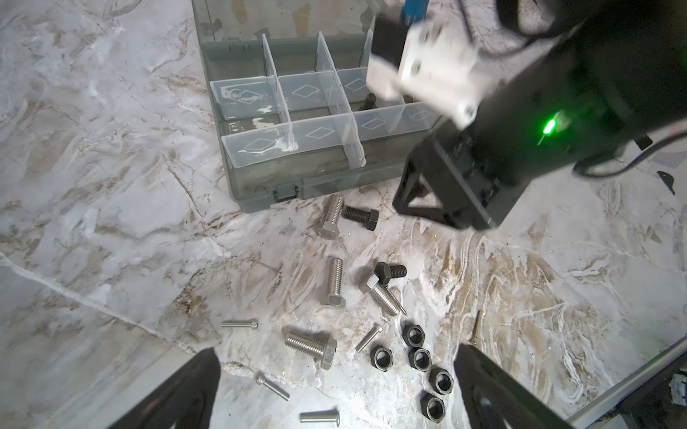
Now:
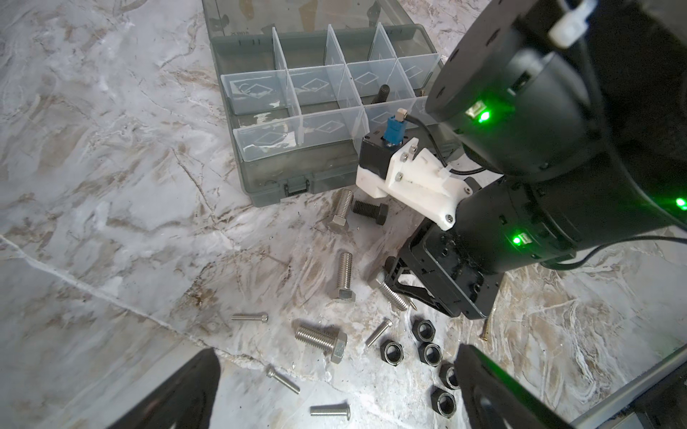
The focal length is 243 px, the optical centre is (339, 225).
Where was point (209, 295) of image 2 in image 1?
[199, 302]
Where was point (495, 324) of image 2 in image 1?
[484, 328]
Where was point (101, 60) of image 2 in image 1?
[91, 65]
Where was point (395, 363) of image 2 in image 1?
[385, 368]
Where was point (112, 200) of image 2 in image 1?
[101, 206]
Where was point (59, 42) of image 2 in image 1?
[47, 47]
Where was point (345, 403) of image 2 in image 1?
[334, 409]
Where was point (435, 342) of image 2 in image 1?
[424, 347]
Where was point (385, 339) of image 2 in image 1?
[376, 344]
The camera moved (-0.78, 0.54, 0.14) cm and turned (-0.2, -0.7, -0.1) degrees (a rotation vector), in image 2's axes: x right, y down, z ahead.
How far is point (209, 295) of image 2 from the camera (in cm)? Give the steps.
Match in image 1: (199, 302)
Lens distortion: small
Without the rotation = (199, 302) rotated by (0.2, 0.7, 0.1) degrees = (203, 300)
Disparity in x = 203 - 209 = -6 px, too small to triangulate
Estimated depth ~ 24.7 cm
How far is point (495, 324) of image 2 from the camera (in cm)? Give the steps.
Match in image 1: (484, 328)
Lens distortion: small
Without the rotation = (484, 328) rotated by (0.2, 0.7, 0.1) degrees = (488, 328)
Disparity in x = 488 - 495 = -7 px, too small to triangulate
Estimated depth ~ 28.8 cm
